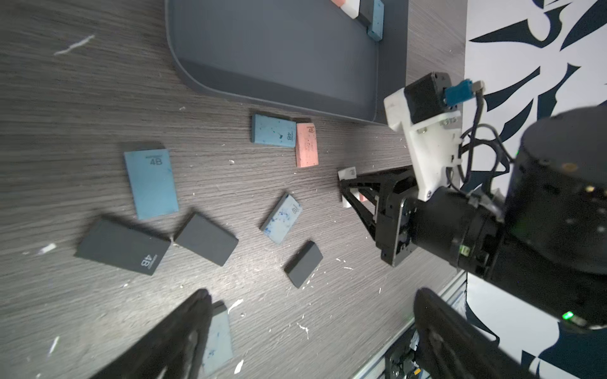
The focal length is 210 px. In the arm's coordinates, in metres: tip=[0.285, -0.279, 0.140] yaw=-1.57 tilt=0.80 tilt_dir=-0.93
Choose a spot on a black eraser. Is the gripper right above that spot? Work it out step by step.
Black eraser: pixel (308, 258)
Where the gripper would land: (225, 241)
Offset right in the picture ≈ 0.093 m
Offset up in the picture ≈ -0.035 m
Picture right, in the arm's axes = (cos(yaw), sin(yaw)) = (cos(-1.57), sin(-1.57)) = (0.001, -1.000)
Picture up, in the arm's axes = (-sin(yaw), cos(yaw)) = (1.000, 0.001)
Move = offset right * picture right + offset up * picture up = 0.093 * (0.001, -1.000) + (-0.035) * (1.000, 0.001) = (-0.035, -0.093) m
Goal = tip + move = (0.285, -0.279) + (-0.035, -0.093) = (0.250, -0.372) m
Distance to move = sqrt((-0.035)^2 + (-0.093)^2) = 0.099 m
Lined up (within 0.02 m)? 0.099 >= 0.02, so no
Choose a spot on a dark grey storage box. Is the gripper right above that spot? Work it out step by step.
Dark grey storage box: pixel (287, 54)
Where the gripper would land: (225, 241)
Offset right in the picture ≈ 0.063 m
Offset up in the picture ≈ 0.169 m
Picture right, in the arm's axes = (cos(yaw), sin(yaw)) = (cos(-1.57), sin(-1.57)) = (0.001, -1.000)
Picture up, in the arm's axes = (-sin(yaw), cos(yaw)) = (1.000, 0.001)
Move = offset right * picture right + offset up * picture up = 0.063 * (0.001, -1.000) + 0.169 * (1.000, 0.001) = (0.169, -0.063) m
Goal = tip + move = (0.285, -0.279) + (0.169, -0.063) = (0.454, -0.342) m
Distance to move = sqrt(0.169^2 + (-0.063)^2) = 0.180 m
Lined up (within 0.02 m)? 0.180 >= 0.02, so no
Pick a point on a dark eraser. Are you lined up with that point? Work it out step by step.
Dark eraser: pixel (114, 245)
Where the gripper would land: (225, 241)
Offset right in the picture ≈ -0.070 m
Offset up in the picture ≈ 0.010 m
Picture right, in the arm's axes = (cos(yaw), sin(yaw)) = (cos(-1.57), sin(-1.57)) = (0.001, -1.000)
Picture up, in the arm's axes = (-sin(yaw), cos(yaw)) = (1.000, 0.001)
Move = offset right * picture right + offset up * picture up = -0.070 * (0.001, -1.000) + 0.010 * (1.000, 0.001) = (0.010, 0.070) m
Goal = tip + move = (0.285, -0.279) + (0.010, 0.070) = (0.295, -0.209) m
Distance to move = sqrt(0.010^2 + 0.070^2) = 0.071 m
Lined up (within 0.02 m)? 0.071 >= 0.02, so no
